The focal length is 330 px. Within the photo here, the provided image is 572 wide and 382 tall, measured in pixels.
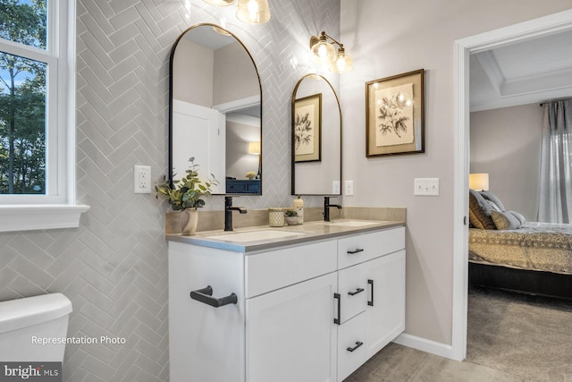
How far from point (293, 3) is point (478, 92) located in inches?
150

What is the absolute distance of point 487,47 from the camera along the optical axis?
82.5 inches

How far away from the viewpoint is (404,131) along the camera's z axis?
7.71 feet

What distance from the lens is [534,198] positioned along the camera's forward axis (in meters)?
5.38

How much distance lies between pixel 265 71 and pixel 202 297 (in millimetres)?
1457

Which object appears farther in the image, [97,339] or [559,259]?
[559,259]

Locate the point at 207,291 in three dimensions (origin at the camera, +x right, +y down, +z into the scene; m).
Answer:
(-0.31, 0.40, 1.31)

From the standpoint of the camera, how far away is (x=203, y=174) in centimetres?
172

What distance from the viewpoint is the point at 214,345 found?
4.33 feet

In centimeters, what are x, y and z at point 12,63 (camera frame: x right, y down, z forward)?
(-99, -46, 121)

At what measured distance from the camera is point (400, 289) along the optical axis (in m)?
2.25

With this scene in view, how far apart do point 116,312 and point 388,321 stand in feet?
5.12

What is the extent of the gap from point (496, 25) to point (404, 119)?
75cm

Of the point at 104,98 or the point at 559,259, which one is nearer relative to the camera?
the point at 104,98

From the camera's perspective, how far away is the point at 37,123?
49.6 inches

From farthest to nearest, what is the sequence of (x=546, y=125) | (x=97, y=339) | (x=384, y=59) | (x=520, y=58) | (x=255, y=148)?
1. (x=546, y=125)
2. (x=520, y=58)
3. (x=384, y=59)
4. (x=255, y=148)
5. (x=97, y=339)

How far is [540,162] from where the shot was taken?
17.5 ft

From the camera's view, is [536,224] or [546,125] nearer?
[536,224]

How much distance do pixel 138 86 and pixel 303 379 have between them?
57.9 inches

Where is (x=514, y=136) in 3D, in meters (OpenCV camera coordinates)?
(3.84, -0.92, 5.61)

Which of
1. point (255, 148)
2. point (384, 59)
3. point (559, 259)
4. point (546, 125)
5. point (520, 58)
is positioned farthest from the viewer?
point (546, 125)

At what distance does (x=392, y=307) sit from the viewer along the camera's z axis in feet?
7.07

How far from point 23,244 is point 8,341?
329 mm
